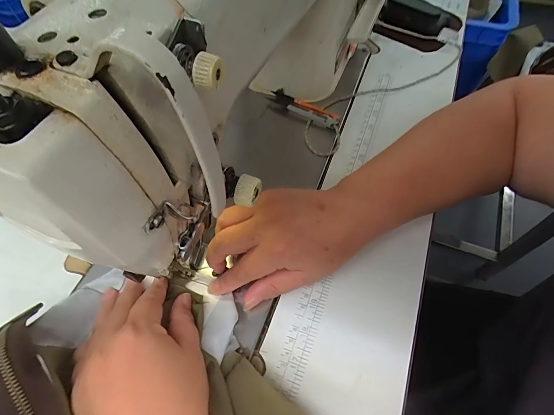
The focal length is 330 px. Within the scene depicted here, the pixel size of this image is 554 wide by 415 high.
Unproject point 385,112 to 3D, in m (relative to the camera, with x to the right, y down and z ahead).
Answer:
(0.138, -0.120, 0.417)

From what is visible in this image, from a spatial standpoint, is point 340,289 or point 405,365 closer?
point 405,365

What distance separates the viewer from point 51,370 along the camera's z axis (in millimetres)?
220

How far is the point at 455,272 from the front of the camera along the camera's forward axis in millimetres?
1023

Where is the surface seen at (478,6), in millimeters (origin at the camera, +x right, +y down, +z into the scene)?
(373, -373, 608)

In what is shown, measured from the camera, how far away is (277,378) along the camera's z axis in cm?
26.3

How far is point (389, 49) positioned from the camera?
478 millimetres

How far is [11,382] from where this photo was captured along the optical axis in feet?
0.663

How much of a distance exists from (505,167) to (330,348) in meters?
0.232

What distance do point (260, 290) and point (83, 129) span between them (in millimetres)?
194

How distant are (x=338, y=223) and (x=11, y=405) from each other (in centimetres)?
24.5

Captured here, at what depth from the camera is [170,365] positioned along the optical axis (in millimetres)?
216

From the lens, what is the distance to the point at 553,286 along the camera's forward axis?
251 mm

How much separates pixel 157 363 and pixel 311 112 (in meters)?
0.316

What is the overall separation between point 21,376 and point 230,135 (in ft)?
1.034

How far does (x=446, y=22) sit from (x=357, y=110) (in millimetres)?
230

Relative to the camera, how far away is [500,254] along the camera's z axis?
91.1 cm

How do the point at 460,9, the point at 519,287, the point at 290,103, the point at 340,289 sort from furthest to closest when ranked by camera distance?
the point at 519,287 > the point at 460,9 > the point at 290,103 > the point at 340,289

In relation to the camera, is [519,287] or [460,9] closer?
[460,9]

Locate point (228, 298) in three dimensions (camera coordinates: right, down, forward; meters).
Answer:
(-0.043, 0.080, 0.291)

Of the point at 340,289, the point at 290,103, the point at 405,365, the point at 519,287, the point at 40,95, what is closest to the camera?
the point at 40,95

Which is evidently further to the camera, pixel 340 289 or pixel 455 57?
pixel 455 57

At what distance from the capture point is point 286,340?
278mm
